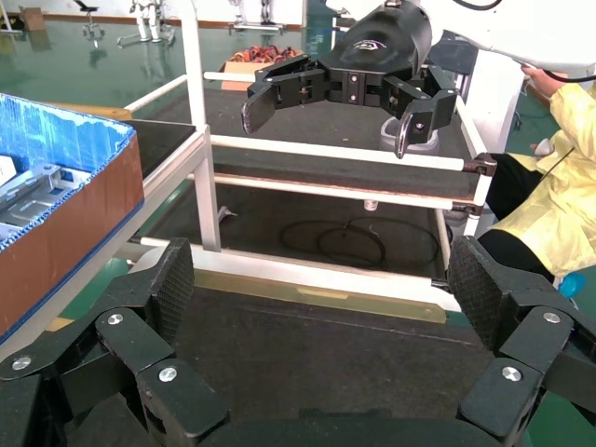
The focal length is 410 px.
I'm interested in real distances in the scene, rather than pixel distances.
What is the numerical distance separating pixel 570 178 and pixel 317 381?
963mm

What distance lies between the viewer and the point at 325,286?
68.1 centimetres

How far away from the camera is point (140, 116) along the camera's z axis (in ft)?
4.316

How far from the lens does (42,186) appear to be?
43.2 centimetres

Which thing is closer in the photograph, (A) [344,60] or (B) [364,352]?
(A) [344,60]

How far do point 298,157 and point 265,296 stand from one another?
21.54 inches

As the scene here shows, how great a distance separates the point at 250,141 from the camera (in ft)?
3.490

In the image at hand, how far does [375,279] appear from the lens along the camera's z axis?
2.229 ft

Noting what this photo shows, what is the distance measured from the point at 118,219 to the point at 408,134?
30.2 centimetres

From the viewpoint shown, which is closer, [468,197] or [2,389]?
[2,389]

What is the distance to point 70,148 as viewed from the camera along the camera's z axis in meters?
0.453

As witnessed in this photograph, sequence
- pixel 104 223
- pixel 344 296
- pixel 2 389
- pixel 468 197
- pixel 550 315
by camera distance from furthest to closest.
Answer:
pixel 468 197, pixel 344 296, pixel 104 223, pixel 550 315, pixel 2 389

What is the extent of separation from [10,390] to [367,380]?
0.486 m

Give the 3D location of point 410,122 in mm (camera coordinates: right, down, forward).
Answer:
(76, -68, 274)

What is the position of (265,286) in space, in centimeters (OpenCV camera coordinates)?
(-5.2, 10.2, 65.5)

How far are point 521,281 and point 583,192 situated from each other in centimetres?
116.3

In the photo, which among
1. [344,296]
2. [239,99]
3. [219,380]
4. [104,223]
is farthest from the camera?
[239,99]

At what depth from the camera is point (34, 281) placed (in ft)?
0.999

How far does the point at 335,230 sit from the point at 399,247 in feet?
0.766

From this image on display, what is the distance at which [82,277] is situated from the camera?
37.7 centimetres

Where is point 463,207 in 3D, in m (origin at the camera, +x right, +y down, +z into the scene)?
(0.423, -0.042, 1.037)

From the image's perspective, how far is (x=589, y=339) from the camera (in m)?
0.101

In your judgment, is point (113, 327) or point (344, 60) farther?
point (344, 60)
